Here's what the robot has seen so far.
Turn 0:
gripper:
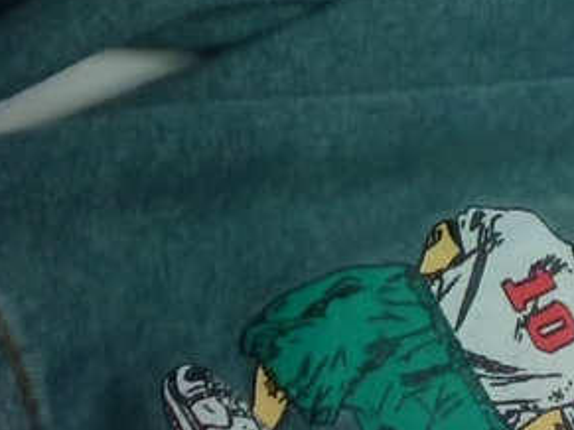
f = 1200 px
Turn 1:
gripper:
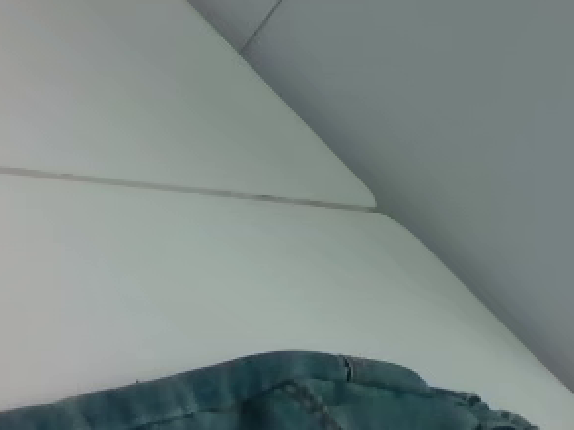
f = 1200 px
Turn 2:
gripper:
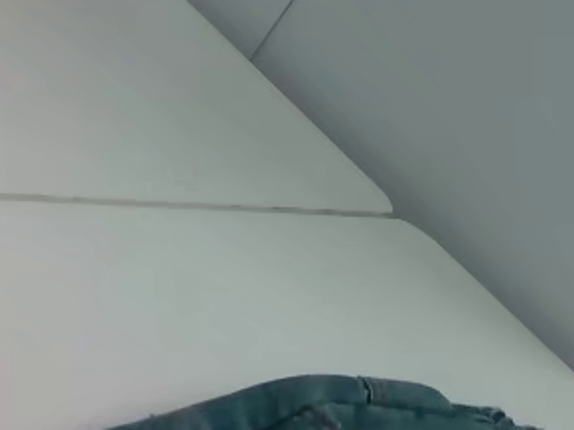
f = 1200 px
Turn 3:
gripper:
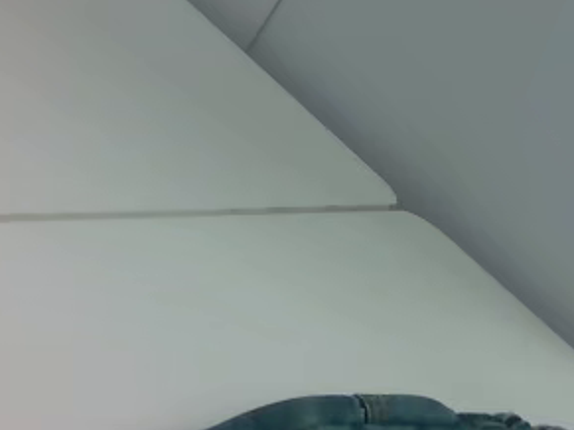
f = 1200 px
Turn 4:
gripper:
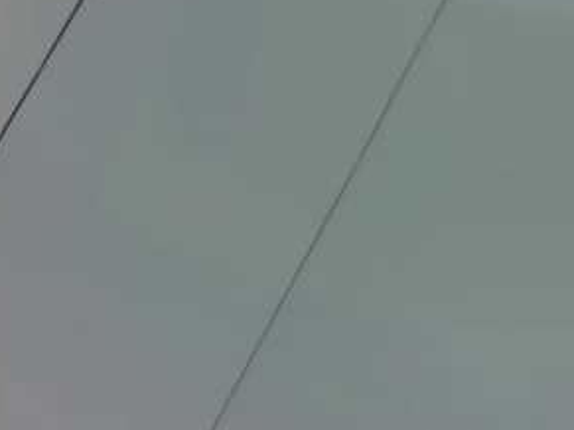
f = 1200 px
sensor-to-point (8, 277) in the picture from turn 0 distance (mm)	204
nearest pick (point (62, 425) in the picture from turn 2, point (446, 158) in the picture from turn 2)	point (62, 425) in the picture from turn 2
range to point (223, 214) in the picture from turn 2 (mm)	657
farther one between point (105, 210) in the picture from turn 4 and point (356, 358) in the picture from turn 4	point (105, 210) in the picture from turn 4
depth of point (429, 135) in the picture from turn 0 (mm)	264
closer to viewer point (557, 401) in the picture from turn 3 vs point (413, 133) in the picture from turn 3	point (557, 401) in the picture from turn 3
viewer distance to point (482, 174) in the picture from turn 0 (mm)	294
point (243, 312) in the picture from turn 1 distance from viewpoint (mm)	574
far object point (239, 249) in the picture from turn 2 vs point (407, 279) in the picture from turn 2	point (407, 279) in the picture from turn 2
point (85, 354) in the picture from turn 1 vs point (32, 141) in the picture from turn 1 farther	point (32, 141) in the picture from turn 1
